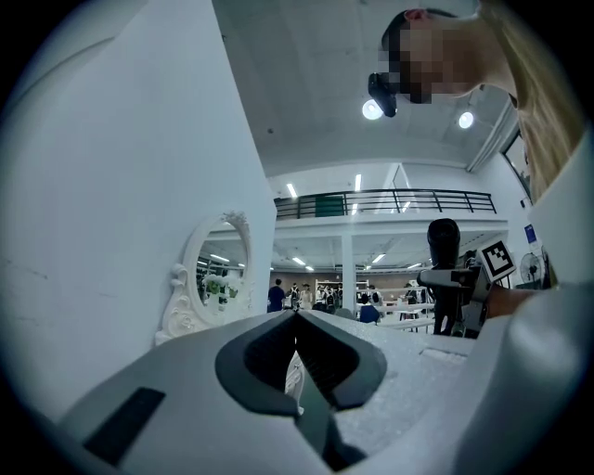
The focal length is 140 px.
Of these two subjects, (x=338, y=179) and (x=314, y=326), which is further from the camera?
(x=338, y=179)

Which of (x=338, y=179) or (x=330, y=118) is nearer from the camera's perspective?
(x=330, y=118)

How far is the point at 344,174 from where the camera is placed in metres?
4.528

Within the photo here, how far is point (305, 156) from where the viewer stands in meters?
4.279

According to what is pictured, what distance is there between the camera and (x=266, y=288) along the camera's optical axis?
1.336 meters

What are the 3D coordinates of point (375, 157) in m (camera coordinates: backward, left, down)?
(-3.859, -2.582, -2.677)

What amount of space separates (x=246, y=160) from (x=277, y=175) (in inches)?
162.63

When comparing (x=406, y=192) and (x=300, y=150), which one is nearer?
(x=406, y=192)

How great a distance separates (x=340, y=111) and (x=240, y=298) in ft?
15.530

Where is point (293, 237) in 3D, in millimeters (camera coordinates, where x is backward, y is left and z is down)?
(-3510, 70, -20)

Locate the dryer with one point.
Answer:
[444,243]

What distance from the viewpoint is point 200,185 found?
0.639 metres

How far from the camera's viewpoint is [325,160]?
429.6 centimetres

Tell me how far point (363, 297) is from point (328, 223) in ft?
6.884

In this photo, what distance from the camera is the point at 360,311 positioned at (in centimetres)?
248.1

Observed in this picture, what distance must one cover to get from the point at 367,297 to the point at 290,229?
2.618 metres

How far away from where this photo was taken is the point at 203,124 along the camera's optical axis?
0.603 meters

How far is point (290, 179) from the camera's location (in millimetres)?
4917
